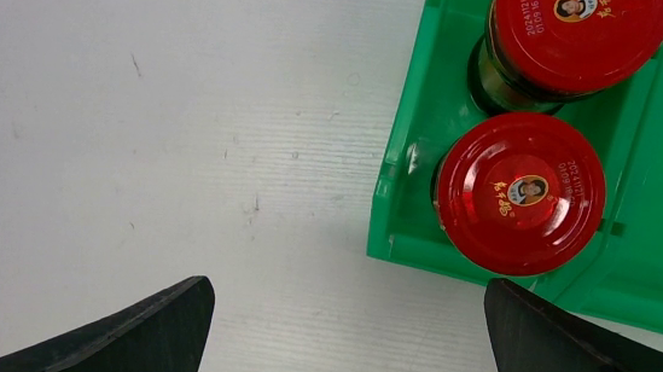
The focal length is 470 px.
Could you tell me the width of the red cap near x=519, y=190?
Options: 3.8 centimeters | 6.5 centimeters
6.5 centimeters
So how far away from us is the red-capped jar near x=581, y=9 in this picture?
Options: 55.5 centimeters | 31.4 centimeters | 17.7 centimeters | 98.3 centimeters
17.7 centimeters
